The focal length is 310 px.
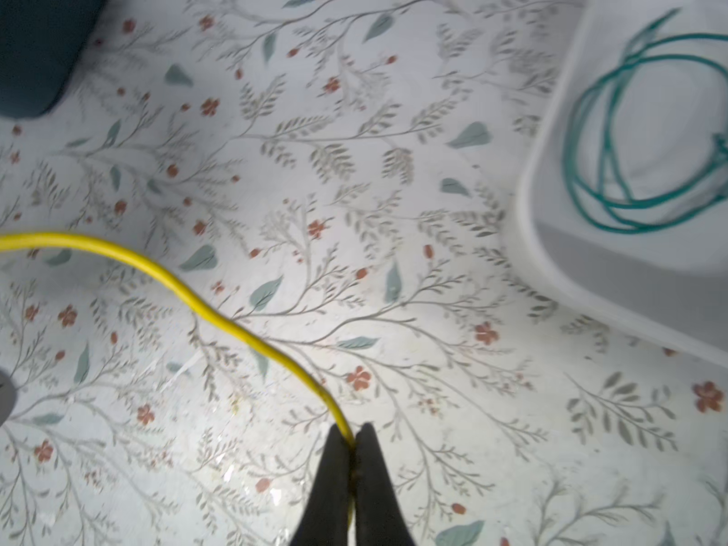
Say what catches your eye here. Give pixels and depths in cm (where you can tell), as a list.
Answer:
- white bin [641, 283]: 19.9 cm
- green cable [638, 227]

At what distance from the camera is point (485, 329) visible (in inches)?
8.22

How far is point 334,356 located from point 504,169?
0.175m

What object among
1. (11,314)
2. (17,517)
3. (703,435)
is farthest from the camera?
(11,314)

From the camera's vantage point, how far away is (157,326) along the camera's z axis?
0.234 metres

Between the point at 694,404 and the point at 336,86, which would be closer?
the point at 694,404

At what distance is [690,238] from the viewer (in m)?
0.200

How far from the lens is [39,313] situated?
24.6 centimetres

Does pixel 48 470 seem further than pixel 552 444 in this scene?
Yes

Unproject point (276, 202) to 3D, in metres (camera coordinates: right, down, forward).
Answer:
(-0.070, -0.052, 0.237)

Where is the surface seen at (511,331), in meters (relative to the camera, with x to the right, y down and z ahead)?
(0.097, 0.036, 0.207)

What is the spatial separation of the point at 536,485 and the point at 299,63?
0.334m

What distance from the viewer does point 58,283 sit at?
0.248 m

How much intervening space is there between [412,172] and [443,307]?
96 mm

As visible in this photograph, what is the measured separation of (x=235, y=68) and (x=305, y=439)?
0.287 meters

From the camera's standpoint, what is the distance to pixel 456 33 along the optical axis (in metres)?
0.241

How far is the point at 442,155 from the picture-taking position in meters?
0.228

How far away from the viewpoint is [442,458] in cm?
20.1
